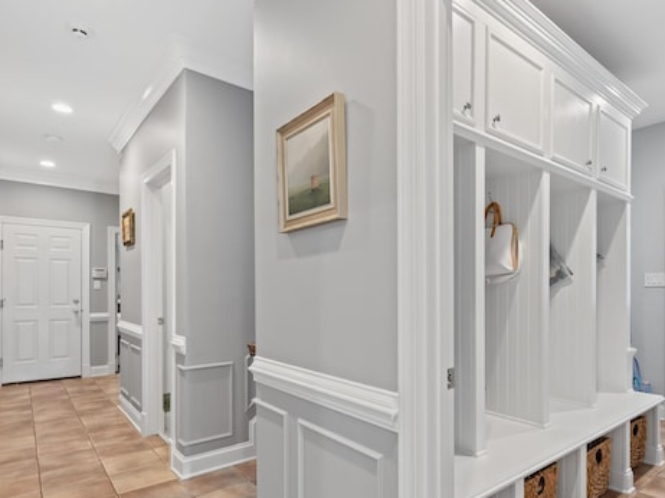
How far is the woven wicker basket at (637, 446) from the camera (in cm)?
282.1
